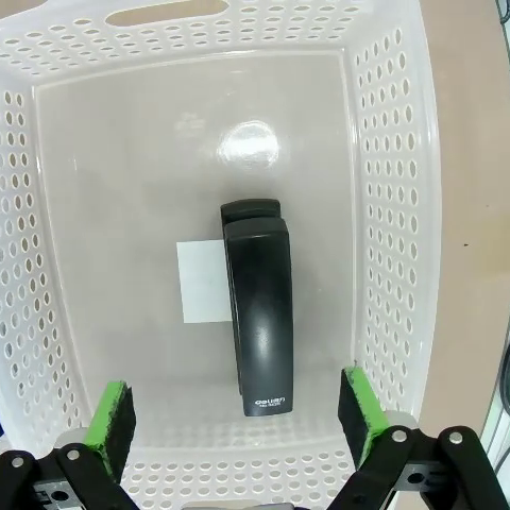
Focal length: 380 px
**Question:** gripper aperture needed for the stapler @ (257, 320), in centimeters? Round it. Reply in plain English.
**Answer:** The stapler @ (257, 320) has a width of 3 cm.

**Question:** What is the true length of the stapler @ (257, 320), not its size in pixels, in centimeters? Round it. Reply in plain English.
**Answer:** Judging from the image, the stapler @ (257, 320) is about 12 cm long.

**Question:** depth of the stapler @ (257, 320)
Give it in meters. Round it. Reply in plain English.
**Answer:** The stapler @ (257, 320) has a depth from the camera of 0.18 m.

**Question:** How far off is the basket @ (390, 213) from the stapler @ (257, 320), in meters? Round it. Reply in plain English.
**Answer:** A straight line from the stapler @ (257, 320) to the basket @ (390, 213) would be 0.09 m long.

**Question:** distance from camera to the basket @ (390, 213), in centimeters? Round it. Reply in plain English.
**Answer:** The depth of the basket @ (390, 213) is 18 cm.

